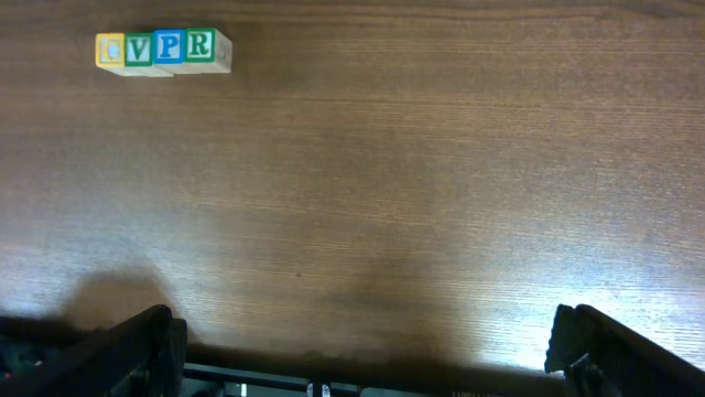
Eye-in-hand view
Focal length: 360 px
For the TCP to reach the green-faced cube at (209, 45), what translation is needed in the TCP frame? Left by 127 millimeters, up by 62 millimeters, forward by 273 millimeters
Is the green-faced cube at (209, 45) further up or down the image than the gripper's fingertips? Up
